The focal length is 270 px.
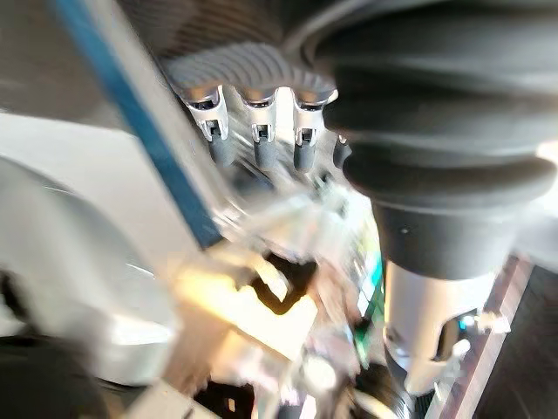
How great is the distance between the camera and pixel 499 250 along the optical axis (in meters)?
0.083

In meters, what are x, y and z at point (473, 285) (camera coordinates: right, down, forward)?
(0.058, 0.018, 0.085)

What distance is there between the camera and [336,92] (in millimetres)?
109

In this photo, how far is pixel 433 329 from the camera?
0.098m

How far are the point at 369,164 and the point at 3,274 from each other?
8.83 inches

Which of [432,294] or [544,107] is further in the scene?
[432,294]

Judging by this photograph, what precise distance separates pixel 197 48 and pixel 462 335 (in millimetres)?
127

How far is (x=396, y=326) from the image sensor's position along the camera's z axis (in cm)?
10.8

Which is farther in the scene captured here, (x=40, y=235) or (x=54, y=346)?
(x=40, y=235)

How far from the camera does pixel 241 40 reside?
0.234 feet

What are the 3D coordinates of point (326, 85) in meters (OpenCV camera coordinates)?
(0.014, -0.046, 0.090)

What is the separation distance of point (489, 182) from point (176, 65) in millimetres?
89

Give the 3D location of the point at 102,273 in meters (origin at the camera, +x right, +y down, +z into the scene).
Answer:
(-0.125, 0.033, 0.187)

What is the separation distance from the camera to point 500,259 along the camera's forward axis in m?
0.084

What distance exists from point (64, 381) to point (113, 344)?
4.4cm

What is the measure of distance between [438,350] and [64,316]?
0.662ft

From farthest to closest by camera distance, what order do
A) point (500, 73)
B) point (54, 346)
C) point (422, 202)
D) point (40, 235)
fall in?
point (40, 235), point (54, 346), point (422, 202), point (500, 73)

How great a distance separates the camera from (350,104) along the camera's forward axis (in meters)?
0.067

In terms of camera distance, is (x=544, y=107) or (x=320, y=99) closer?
(x=544, y=107)

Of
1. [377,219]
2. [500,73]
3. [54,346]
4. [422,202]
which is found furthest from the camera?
[54,346]

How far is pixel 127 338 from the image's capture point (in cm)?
17.5

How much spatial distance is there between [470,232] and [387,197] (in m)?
0.024

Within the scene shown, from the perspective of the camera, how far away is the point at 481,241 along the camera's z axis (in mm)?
77
